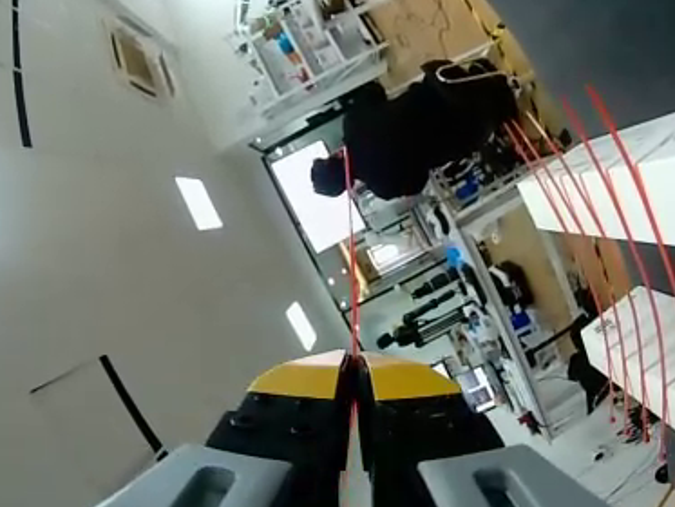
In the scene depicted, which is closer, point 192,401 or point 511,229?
point 192,401

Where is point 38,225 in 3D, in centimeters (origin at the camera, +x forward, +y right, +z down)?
(160.2, -161.9, -7.0)

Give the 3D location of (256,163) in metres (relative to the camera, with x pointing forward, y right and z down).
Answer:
(5.935, -1.324, -1.415)

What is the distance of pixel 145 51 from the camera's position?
3644 mm

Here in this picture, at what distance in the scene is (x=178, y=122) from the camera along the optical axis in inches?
156.57

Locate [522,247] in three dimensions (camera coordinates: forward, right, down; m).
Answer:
(3.319, 1.737, -0.013)

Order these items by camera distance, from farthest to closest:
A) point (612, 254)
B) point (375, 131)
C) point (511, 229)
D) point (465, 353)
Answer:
point (465, 353) > point (511, 229) > point (612, 254) > point (375, 131)

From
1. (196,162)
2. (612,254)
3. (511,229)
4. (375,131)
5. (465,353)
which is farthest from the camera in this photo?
(465,353)

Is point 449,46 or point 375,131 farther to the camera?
point 449,46

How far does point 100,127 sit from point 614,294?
3.793 m

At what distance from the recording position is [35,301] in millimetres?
1418

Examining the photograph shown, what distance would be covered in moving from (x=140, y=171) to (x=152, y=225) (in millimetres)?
512

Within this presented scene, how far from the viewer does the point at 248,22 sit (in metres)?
2.230

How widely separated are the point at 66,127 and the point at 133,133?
3.099 ft

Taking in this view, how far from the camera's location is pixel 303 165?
2213 mm

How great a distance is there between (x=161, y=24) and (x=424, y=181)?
4836 mm

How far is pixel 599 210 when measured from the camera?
0.257m

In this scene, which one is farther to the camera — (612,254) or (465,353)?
(465,353)

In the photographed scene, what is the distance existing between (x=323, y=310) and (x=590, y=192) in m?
6.324

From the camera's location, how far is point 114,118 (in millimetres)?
2715

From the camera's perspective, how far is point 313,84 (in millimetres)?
4339

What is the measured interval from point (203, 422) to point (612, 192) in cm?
261.4

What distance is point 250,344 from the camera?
3.496 meters
